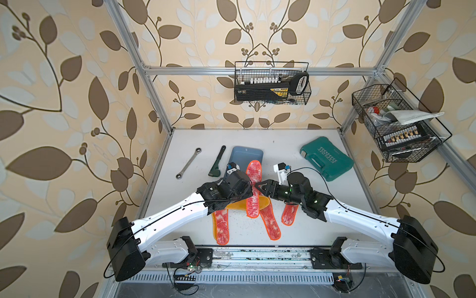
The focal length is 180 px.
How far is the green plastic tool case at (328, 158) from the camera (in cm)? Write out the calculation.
Opposite edges: (312, 143), (344, 174)
Physical size: about 24.2 cm
Apparent size = sqrt((344 - 312)^2 + (174 - 143)^2) = 45 px
Depth = focal length * physical size / apparent size = 180 * 24.2 / 45 = 96.8 cm
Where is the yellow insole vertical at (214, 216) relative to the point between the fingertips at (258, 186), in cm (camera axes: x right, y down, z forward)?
-20.2, 15.7, 7.7
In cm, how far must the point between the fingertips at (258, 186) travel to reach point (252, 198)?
5.5
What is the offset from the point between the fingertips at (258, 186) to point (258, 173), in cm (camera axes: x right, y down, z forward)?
0.2, -5.5, 0.8
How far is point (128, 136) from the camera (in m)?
0.849
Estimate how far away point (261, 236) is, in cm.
81.7
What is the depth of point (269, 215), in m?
0.866
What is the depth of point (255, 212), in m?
0.745
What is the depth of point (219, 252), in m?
0.773
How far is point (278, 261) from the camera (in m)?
0.761
